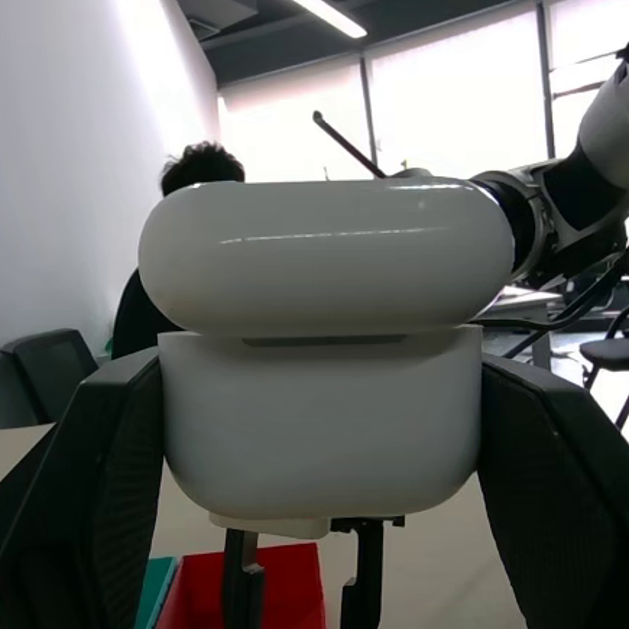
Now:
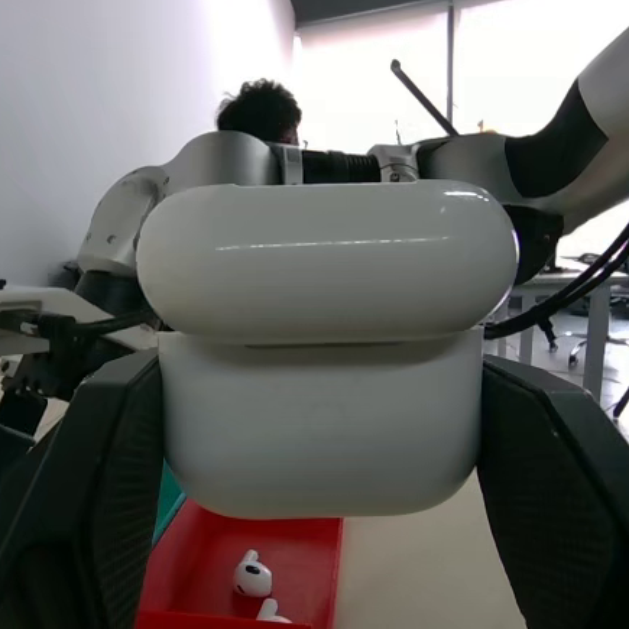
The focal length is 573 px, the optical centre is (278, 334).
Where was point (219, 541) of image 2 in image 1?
out of view
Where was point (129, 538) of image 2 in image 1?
on the gripper
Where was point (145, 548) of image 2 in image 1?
on the gripper
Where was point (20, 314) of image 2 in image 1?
moved
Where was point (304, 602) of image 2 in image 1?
out of view
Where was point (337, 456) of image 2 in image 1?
moved
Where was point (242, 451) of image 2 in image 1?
moved
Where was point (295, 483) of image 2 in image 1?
moved
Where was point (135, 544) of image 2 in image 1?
on the gripper
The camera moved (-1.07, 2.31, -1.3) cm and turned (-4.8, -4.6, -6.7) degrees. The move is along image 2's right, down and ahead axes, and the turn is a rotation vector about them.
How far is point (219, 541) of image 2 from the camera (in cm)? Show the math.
Same point in image 1: out of view, so can't triangulate
Estimated depth ~ 31.8 cm
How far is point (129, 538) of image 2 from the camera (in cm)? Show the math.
Same point in image 1: it moves with the camera, so can't triangulate
Estimated depth ~ 7.3 cm
